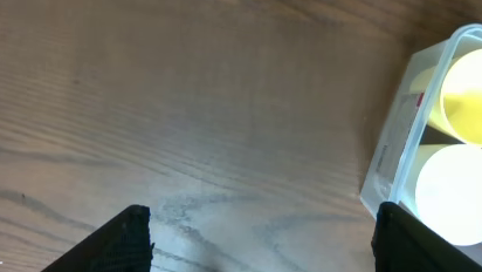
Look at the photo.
the yellow cup @ (481, 110) lateral offset from jaws (centimeters; use signs: + is right) ... 19.5
the yellow cup @ (481, 110) forward distance from tips along the approach axis (centimeters) ... 21.2
